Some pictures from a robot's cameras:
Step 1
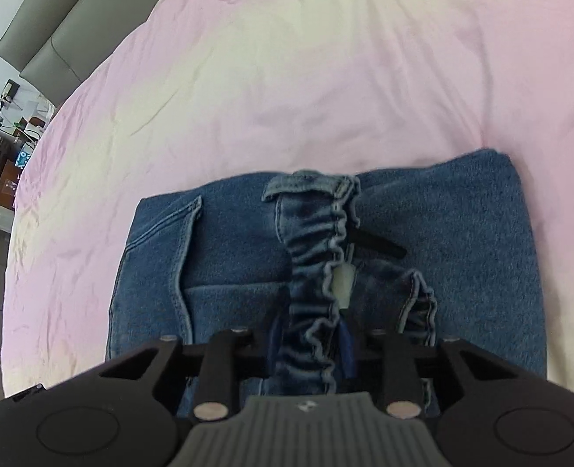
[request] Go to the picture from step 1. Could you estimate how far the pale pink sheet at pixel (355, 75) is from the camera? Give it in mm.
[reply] around 285mm
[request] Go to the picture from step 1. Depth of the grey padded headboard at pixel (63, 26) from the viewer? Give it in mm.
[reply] around 816mm
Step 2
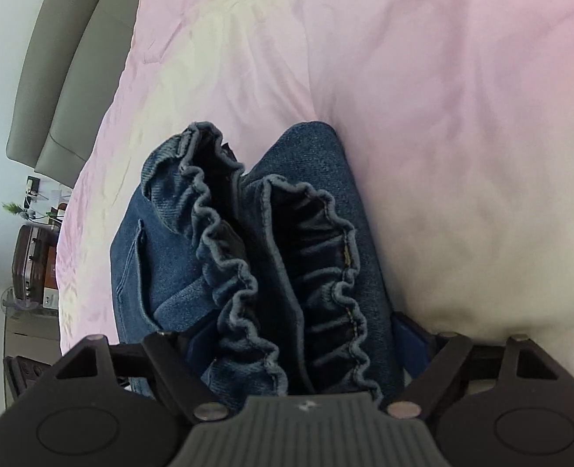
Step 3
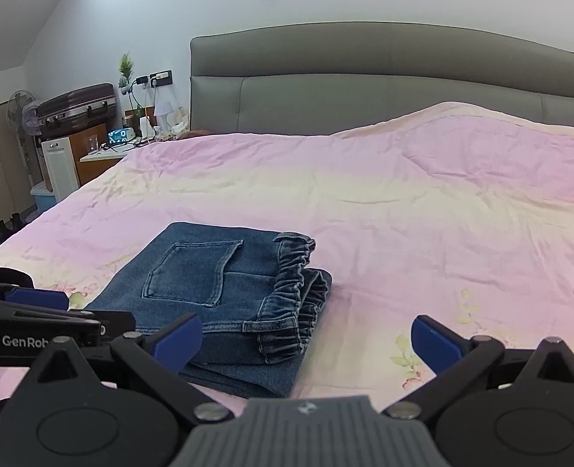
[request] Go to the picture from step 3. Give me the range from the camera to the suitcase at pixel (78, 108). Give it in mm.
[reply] around 1567mm
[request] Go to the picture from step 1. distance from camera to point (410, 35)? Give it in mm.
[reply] around 265mm
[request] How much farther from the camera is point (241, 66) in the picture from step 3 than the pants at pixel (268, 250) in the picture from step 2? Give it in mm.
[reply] 1246mm
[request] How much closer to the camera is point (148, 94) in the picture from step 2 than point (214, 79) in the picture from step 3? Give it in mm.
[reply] 894mm
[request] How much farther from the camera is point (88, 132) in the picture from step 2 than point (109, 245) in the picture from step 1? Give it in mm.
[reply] 637mm
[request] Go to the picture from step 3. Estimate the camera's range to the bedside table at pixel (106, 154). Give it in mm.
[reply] around 1551mm
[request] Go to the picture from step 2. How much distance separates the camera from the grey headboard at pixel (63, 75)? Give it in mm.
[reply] around 921mm
